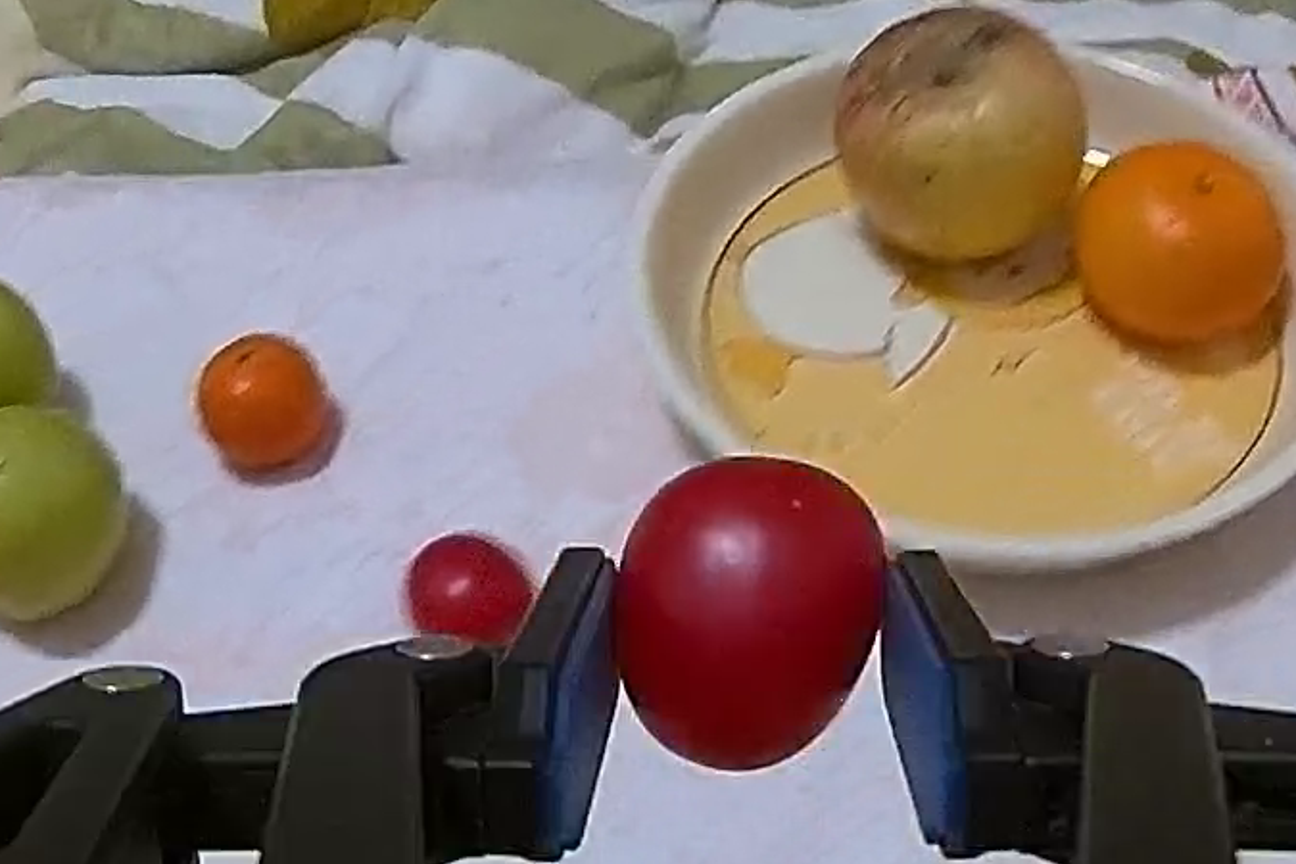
**Turn the photo upside down with a half-turn. Is the orange at (1174,229) then to the left or right of the red fruit at (745,584)?**
Left

**If the orange at (1174,229) tows the red fruit at (745,584) behind it, which way is the pair heading in the image, right or left?**
Right

